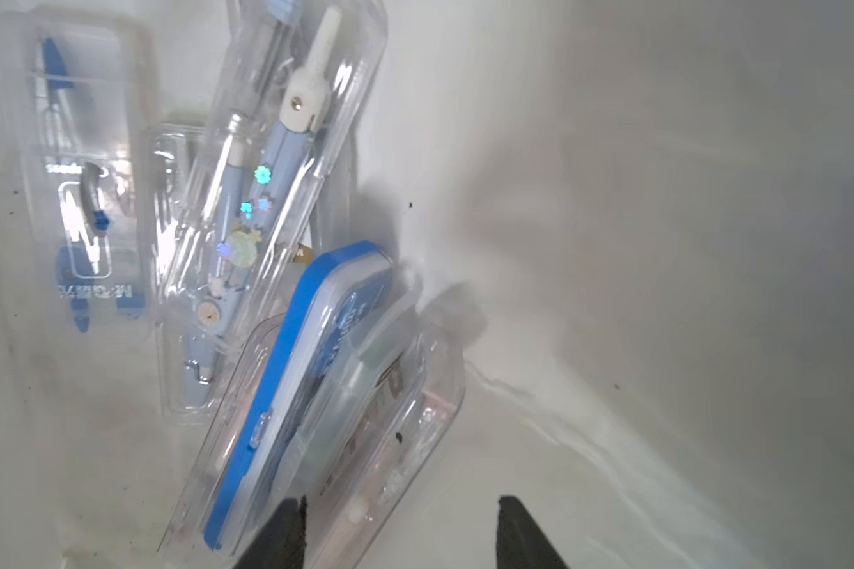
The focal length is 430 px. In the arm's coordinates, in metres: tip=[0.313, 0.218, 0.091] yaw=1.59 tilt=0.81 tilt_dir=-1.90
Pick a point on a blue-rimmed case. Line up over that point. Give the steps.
Blue-rimmed case: pixel (303, 374)
Going straight down, the gripper lands at: (554, 387)
Gap right in the image ≈ -0.062 m
Gap up in the image ≈ 0.002 m
Image right, in the arm's axes = (cos(yaw), sin(yaw)) = (cos(1.59), sin(1.59)) = (-0.019, 1.000)
Image up, in the arm's axes = (-sin(yaw), cos(yaw)) = (-1.000, -0.019)
Move = gap right × image right + gap up × image up = -0.062 × (-0.019, 1.000) + 0.002 × (-1.000, -0.019) = (-0.001, -0.062) m
Goal = tip + move = (0.313, 0.218) + (-0.001, -0.062) = (0.312, 0.156) m
Length of the move = √((-0.001)² + (-0.062)²) = 0.062 m
Lined up already (within 0.02 m)? 0.062 ≥ 0.02, so no
